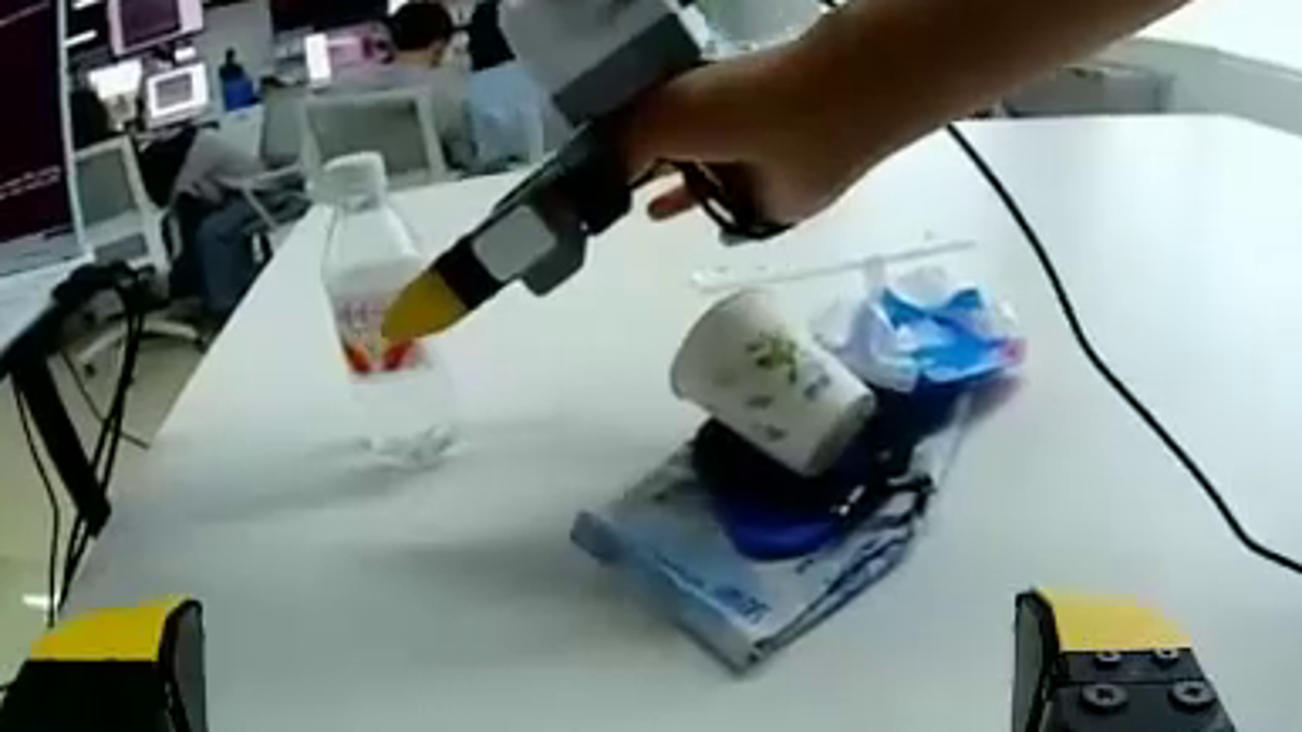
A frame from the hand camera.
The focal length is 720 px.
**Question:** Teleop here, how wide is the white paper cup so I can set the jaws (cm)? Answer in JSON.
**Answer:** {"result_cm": 6.0}

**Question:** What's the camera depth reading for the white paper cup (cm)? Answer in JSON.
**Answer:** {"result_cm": 32.6}

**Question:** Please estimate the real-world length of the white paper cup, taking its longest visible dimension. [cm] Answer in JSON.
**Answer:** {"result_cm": 9.2}

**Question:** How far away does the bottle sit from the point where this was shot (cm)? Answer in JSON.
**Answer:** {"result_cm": 38.1}

